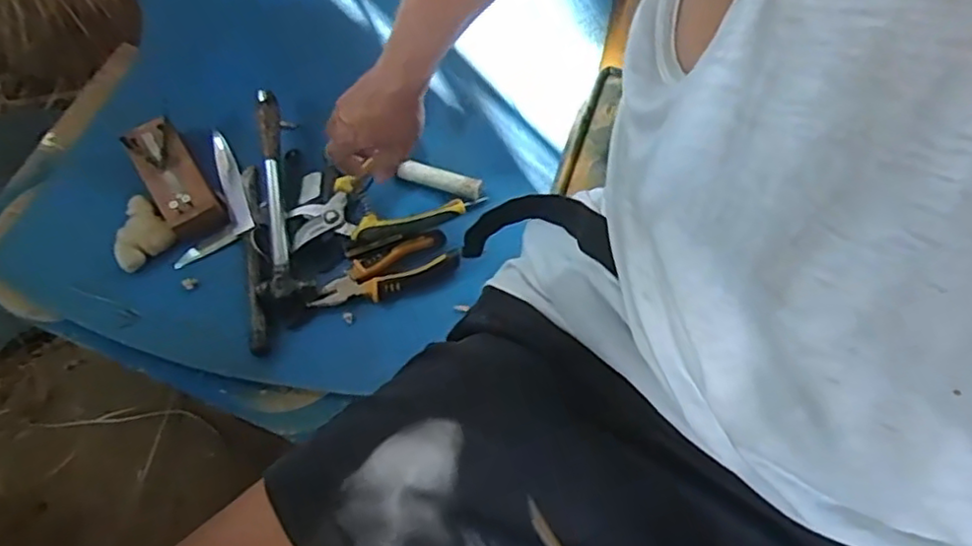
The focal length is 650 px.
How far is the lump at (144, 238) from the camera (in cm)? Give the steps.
Opposite edges: (115, 260), (166, 223)
Actual size across the line of sight ≈ 6.8 cm
Apparent size = √((166 − 115)² + (260 − 223)²) = 63 px
Depth = focal length × actual size ÷ apparent size = 650 × 6.8 ÷ 63 = 70.2 cm
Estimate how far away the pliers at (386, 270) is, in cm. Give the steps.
Opposite edges: (308, 306), (456, 251)
Actual size across the line of sight ≈ 16.9 cm
Apparent size = √((456 − 308)² + (306 − 251)²) = 158 px
Depth = focal length × actual size ÷ apparent size = 650 × 16.9 ÷ 158 = 69.5 cm
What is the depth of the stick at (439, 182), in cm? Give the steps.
Opposite edges: (398, 167), (481, 191)
Actual size across the line of sight ≈ 9.7 cm
Apparent size = √((481 − 398)² + (191 − 167)²) = 86 px
Depth = focal length × actual size ÷ apparent size = 650 × 9.7 ÷ 86 = 73.3 cm
